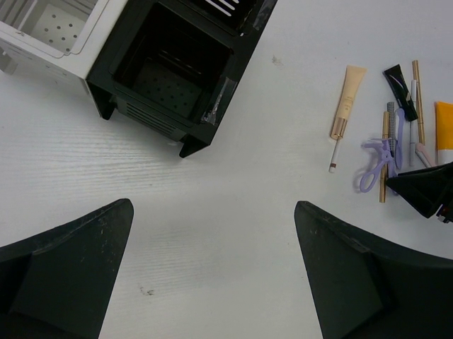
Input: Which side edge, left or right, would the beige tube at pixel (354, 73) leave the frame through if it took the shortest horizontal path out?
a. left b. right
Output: b. right
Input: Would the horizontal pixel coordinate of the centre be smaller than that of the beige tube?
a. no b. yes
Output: b. yes
